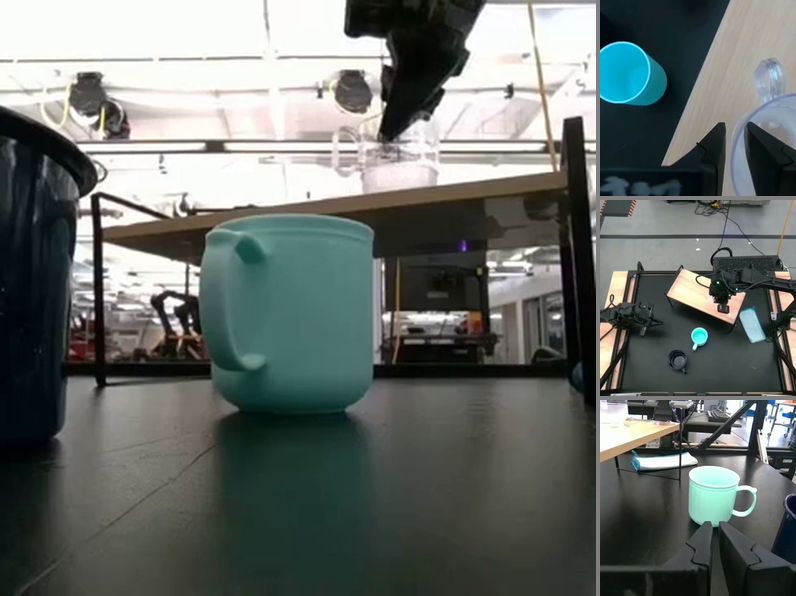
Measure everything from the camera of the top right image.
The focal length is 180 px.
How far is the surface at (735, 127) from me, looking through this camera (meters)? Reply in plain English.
Measured from the camera, the surface at (735, 127) is 0.17 meters away.
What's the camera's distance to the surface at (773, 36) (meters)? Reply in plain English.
The camera is separated from the surface at (773, 36) by 0.18 meters.
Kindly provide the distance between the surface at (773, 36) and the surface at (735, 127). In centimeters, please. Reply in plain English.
From the surface at (773, 36) to the surface at (735, 127) it is 11 centimeters.
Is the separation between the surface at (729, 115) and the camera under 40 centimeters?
Yes.
